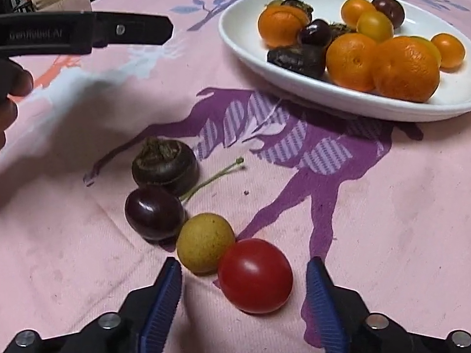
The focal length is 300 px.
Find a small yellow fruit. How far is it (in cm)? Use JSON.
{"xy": [206, 235], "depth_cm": 12.6}
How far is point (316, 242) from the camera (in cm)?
14.3
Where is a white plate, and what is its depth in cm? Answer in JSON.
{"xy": [462, 90], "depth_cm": 19.4}
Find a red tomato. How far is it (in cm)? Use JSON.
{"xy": [255, 273], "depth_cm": 11.0}
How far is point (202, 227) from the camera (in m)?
0.128
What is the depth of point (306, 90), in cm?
17.2
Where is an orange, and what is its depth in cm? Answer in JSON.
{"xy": [452, 51], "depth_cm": 20.5}
